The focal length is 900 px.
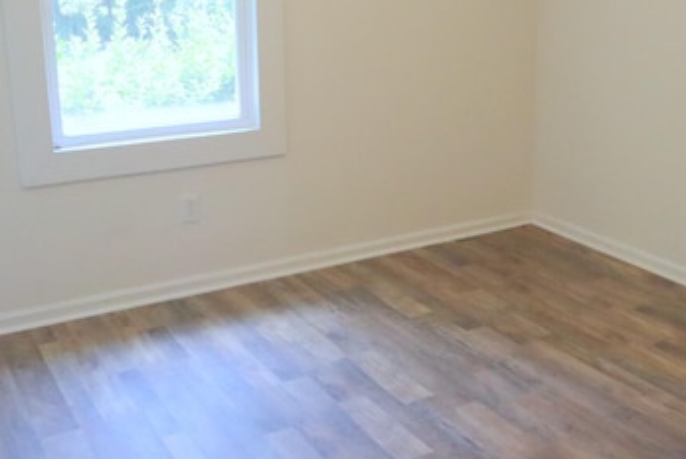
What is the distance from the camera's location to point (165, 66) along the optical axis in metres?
3.76

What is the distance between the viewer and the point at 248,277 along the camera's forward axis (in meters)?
4.05

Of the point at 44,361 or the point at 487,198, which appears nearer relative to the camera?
the point at 44,361

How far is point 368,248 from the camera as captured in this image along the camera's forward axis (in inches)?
170

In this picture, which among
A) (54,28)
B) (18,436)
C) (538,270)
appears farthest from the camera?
(538,270)

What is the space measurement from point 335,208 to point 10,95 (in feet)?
4.79

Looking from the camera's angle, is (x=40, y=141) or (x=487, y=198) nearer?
(x=40, y=141)

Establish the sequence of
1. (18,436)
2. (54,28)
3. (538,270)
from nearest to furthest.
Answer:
(18,436) → (54,28) → (538,270)

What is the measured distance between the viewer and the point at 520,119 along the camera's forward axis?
15.1 ft

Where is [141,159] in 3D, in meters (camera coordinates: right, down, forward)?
(-0.79, -0.28, 3.69)

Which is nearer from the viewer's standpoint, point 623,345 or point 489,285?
point 623,345

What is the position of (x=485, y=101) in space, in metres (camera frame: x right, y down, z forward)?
(0.72, -0.65, 4.47)

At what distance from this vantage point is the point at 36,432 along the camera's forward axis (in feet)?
9.46

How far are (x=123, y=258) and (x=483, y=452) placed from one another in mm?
1793

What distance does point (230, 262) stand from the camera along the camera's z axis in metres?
4.01

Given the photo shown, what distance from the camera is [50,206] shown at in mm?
3586

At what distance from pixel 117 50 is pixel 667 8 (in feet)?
7.56

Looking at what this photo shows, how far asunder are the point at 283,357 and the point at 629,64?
2068mm

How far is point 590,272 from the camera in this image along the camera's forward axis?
13.3ft

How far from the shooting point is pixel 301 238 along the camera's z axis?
4153 millimetres

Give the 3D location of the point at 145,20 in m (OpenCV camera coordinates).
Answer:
(-0.78, -0.83, 3.65)

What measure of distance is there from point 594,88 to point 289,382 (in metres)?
2.14

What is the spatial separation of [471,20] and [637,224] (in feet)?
4.18
